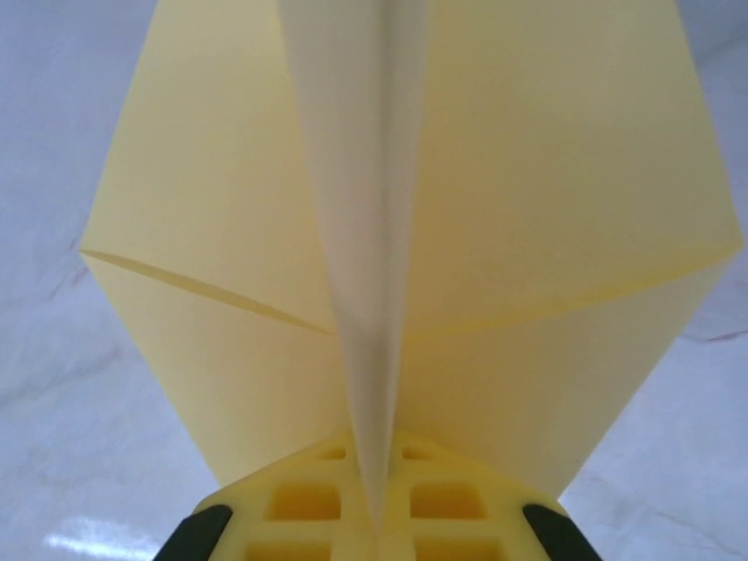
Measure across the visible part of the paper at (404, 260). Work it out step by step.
Real size ≈ 18.7 cm
Opposite edges: (87, 260), (726, 260)
Size in pixels = 726 - 87 = 639 px
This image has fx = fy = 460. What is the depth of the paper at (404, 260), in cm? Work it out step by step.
Depth = focal length * real size / size in pixels = 460 * 18.7 / 639 = 13.5 cm
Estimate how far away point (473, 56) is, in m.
0.121
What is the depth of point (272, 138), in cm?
13.0
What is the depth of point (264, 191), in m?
0.132
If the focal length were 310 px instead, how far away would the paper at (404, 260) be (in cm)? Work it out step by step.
Depth = focal length * real size / size in pixels = 310 * 18.7 / 639 = 9.1 cm
